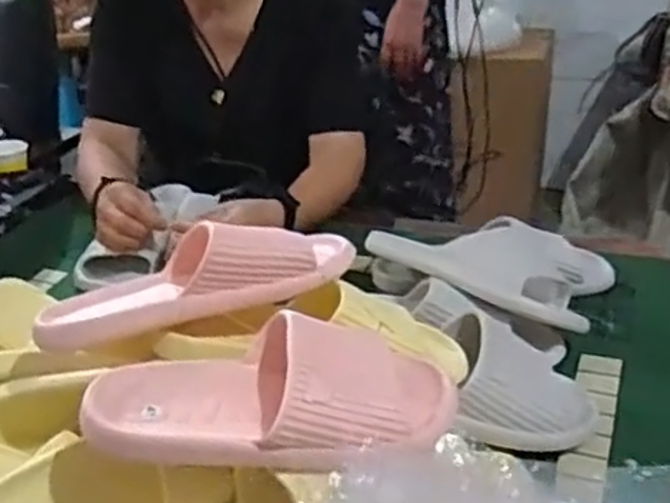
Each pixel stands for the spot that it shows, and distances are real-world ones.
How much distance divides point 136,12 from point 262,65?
43.4 cm

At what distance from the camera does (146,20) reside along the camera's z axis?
127.5 centimetres

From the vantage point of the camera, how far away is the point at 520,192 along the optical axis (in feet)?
7.43

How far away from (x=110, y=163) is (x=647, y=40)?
1495 mm

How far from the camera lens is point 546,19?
2.39 metres

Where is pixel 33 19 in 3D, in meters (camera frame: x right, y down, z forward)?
(-0.550, -0.424, 1.552)

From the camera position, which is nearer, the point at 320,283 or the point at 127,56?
the point at 320,283

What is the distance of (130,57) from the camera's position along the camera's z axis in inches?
51.59

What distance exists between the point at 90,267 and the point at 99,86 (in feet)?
1.41

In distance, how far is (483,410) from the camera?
2.233 ft

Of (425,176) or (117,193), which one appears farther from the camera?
(425,176)

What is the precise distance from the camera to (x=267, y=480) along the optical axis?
0.61 metres

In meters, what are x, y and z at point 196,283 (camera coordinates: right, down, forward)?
(-0.106, 0.025, 0.654)

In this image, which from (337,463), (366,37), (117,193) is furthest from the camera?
(366,37)

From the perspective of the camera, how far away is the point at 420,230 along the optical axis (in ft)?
3.76

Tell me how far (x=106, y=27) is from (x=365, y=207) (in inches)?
23.95

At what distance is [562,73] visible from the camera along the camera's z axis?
2.42 metres

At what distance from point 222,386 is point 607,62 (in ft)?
6.64

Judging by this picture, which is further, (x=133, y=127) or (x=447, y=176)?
(x=447, y=176)

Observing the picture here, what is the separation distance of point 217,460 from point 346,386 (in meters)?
0.10

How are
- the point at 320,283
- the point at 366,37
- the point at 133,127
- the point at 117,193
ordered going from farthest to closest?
the point at 366,37 → the point at 133,127 → the point at 117,193 → the point at 320,283

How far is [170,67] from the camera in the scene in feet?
4.23

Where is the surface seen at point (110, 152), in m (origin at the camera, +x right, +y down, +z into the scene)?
(-0.322, -0.143, 1.224)
